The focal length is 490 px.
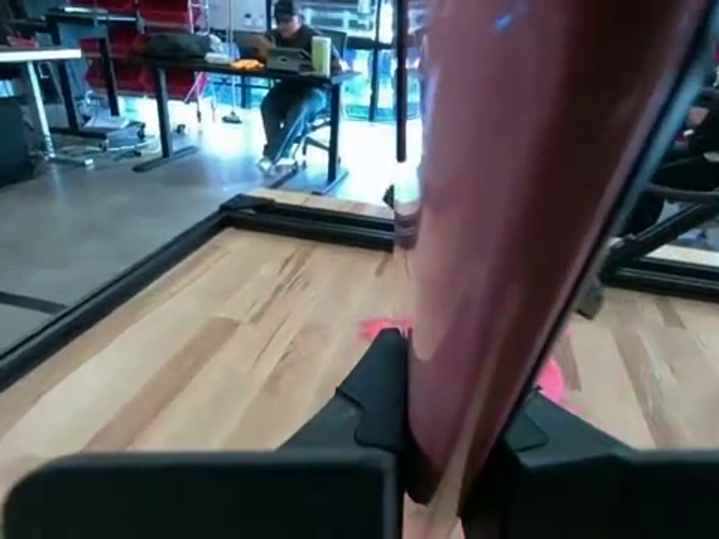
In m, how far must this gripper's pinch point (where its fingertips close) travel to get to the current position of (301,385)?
0.31

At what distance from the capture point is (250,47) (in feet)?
11.55

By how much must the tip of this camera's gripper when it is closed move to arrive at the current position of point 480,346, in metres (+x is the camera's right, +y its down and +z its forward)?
(-0.001, -0.011, -0.052)

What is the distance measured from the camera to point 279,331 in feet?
1.55

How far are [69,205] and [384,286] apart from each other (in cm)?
331.7

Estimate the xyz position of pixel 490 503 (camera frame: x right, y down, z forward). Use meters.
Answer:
(0.017, 0.031, 0.062)

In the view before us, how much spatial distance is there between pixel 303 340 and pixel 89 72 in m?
5.03

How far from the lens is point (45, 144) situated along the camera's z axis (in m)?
3.91

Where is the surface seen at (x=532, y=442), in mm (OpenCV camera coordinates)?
(22, 22, 59)

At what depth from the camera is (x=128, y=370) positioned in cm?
41.0

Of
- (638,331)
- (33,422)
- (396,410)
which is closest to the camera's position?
(396,410)

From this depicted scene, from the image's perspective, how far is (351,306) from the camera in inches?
20.55

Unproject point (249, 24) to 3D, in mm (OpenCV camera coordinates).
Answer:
(-858, -1919, 3846)

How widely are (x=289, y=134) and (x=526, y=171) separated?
3.63m

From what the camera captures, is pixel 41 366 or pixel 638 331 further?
pixel 638 331

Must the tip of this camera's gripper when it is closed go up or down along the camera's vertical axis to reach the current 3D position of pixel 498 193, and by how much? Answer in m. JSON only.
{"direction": "up", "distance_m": 0.028}

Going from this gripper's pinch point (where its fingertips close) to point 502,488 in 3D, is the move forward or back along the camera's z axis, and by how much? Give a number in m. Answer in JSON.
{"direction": "back", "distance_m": 0.051}

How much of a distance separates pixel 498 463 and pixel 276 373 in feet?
1.22

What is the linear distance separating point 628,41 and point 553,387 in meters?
0.42

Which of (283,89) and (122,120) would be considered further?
(122,120)

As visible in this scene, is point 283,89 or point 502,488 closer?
point 502,488

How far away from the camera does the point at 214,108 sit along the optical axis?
4.82 meters

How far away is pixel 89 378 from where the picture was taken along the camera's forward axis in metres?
0.40

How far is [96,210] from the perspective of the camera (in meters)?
3.18

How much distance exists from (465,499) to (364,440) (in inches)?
0.86

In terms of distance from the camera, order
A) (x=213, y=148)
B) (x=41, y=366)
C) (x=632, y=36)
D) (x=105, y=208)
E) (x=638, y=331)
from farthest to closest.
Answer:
(x=213, y=148), (x=105, y=208), (x=638, y=331), (x=41, y=366), (x=632, y=36)

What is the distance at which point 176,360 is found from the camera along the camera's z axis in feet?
1.40
